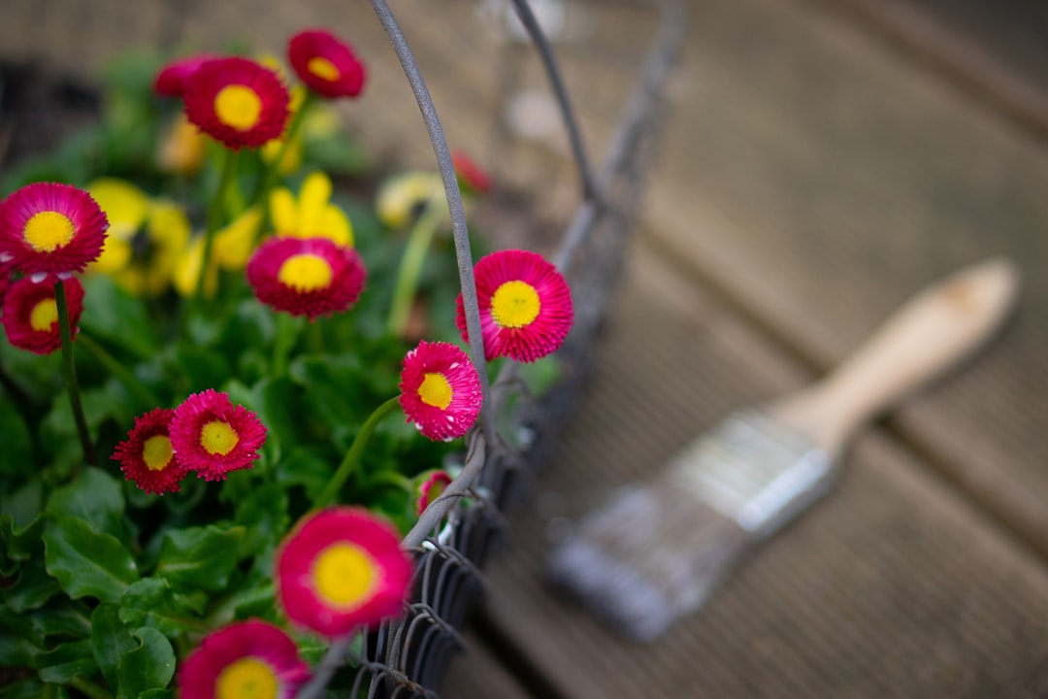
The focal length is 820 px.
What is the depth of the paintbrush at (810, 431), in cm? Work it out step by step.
Opposite edges: (588, 603), (1018, 268)
Actual span parallel to the image plane ≈ 37.1 cm
Span in the image = √((1018 − 588)² + (603 − 268)²) = 545 px
Distance = focal length × actual span ÷ span in the image = 820 × 37.1 ÷ 545 = 55.8 cm
